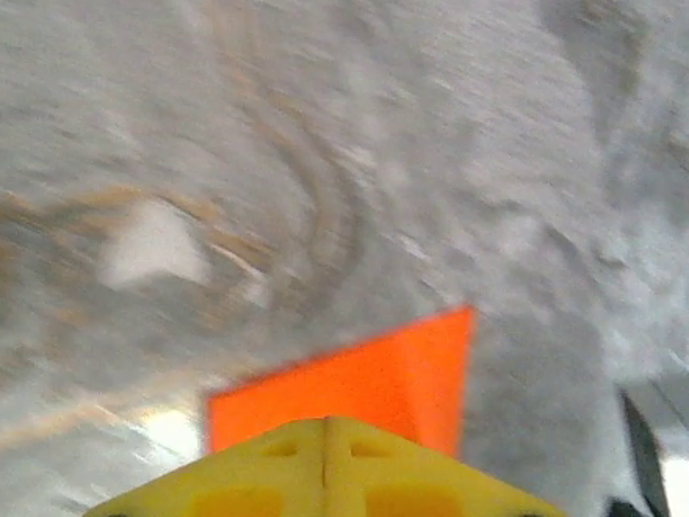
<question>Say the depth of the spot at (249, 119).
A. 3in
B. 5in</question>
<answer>B.</answer>
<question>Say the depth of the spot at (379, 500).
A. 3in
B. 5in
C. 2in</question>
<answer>A.</answer>
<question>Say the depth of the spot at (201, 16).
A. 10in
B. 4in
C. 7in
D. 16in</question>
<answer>B.</answer>
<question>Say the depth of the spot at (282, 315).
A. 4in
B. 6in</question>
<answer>B.</answer>
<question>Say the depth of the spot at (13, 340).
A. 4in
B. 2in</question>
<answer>A.</answer>
